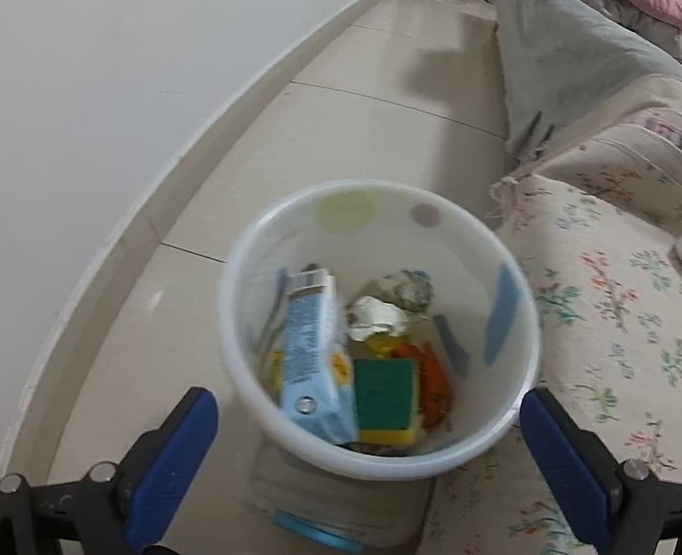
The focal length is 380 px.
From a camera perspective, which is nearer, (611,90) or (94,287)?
(611,90)

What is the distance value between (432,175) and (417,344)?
502 mm

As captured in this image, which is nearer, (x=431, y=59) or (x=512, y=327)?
(x=512, y=327)

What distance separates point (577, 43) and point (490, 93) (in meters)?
0.641

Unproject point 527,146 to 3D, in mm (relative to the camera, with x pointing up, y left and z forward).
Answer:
(256, -355, 632)

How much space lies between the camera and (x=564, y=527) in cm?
12.7

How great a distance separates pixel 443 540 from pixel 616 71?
1.707 feet

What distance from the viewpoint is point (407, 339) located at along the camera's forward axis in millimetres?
313

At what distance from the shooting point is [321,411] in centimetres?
20.0

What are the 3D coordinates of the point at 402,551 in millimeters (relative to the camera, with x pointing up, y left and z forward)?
(-332, -69, 364)

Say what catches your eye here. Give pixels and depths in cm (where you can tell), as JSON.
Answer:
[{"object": "green sponge", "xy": [384, 393], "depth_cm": 25.3}, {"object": "clear lidded box", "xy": [322, 506]}, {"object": "tiled floor", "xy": [384, 87], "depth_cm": 94.1}, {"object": "blue carton", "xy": [313, 357], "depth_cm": 22.2}, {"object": "white wall", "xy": [78, 87], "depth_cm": 31.3}, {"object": "white plastic bin", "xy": [381, 454]}]

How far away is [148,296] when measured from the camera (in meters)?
0.528

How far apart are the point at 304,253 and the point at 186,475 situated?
0.212 metres

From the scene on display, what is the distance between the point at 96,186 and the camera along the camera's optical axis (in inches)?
16.08

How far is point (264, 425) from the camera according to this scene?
0.528ft

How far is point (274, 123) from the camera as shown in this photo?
2.597 ft

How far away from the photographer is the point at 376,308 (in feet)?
0.897
